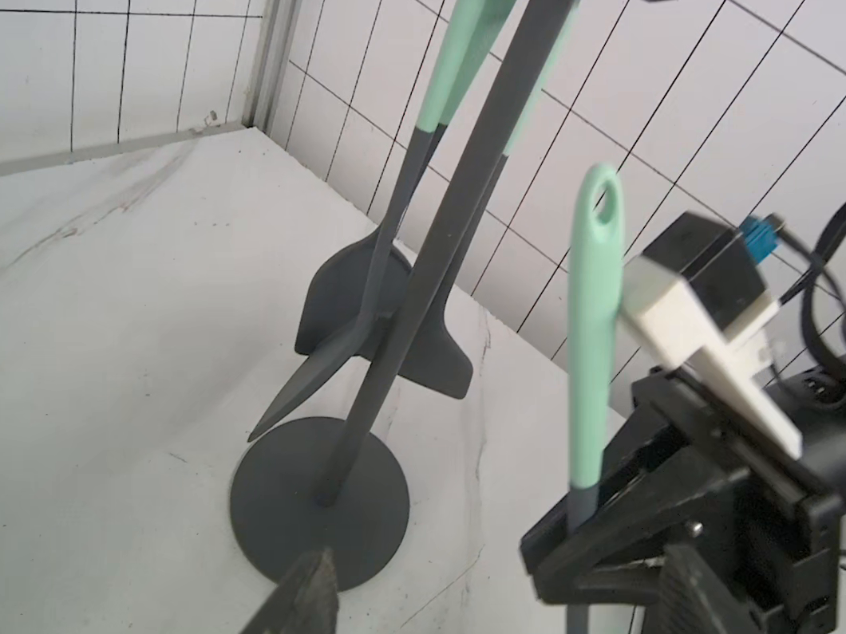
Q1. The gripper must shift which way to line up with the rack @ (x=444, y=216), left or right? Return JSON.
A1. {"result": "left"}

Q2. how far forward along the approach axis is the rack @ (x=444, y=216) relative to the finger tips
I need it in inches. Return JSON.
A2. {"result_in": 8.1}

